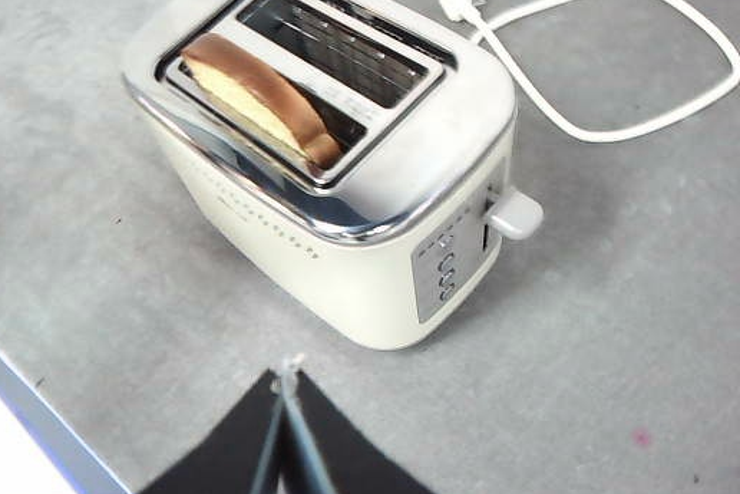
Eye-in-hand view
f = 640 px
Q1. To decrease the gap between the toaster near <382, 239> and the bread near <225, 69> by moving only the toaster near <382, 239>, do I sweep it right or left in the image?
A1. left

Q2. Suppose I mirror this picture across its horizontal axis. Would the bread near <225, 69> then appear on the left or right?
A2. left

